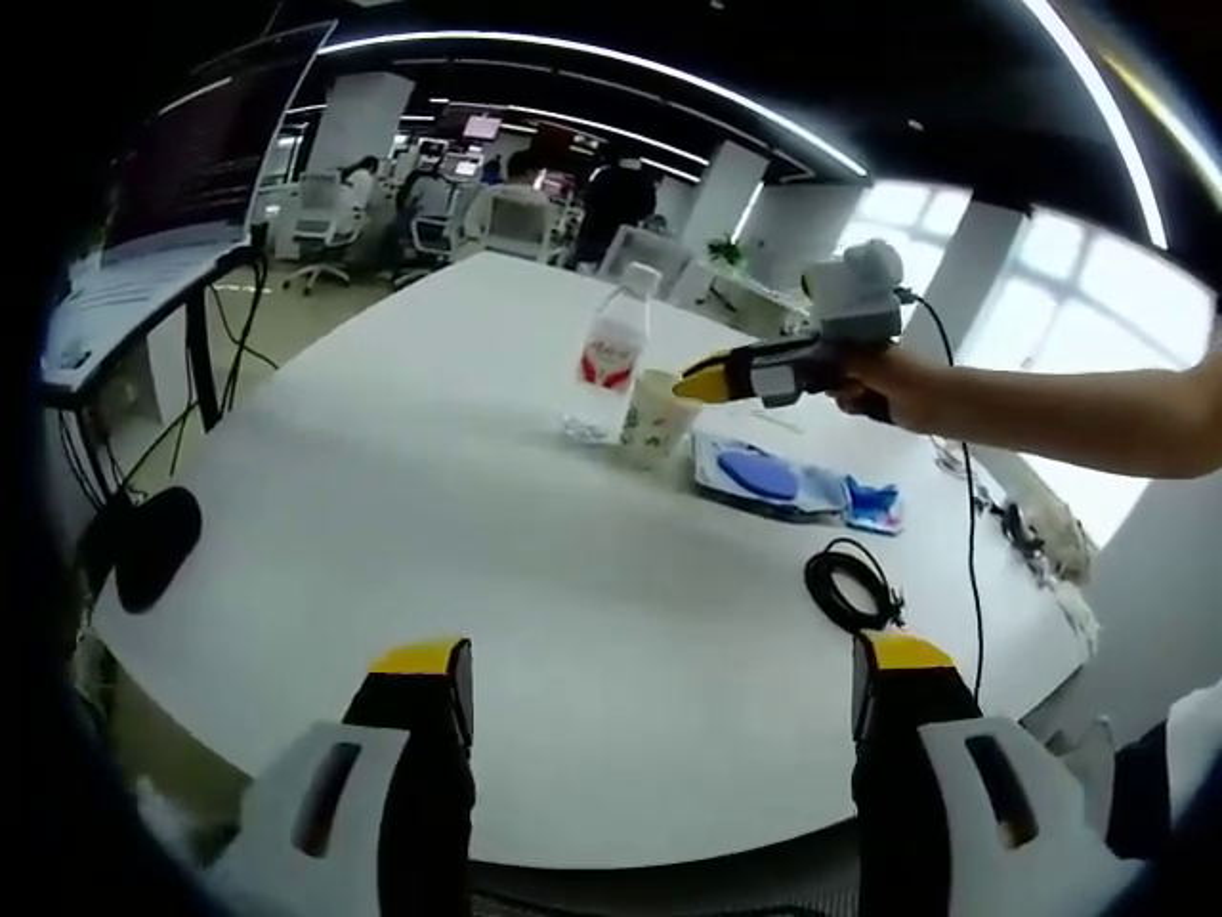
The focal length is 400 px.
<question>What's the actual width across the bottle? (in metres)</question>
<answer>0.049</answer>
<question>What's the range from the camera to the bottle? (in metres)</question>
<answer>0.333</answer>
